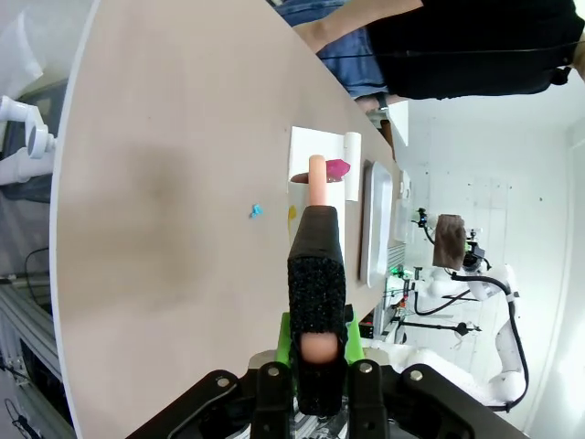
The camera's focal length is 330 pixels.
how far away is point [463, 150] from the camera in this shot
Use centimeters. Roughly 331.3 cm
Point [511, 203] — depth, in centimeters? Roughly 303.5 cm
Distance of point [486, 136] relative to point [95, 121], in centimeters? Roughly 387.3 cm
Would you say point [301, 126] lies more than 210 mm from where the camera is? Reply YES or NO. YES
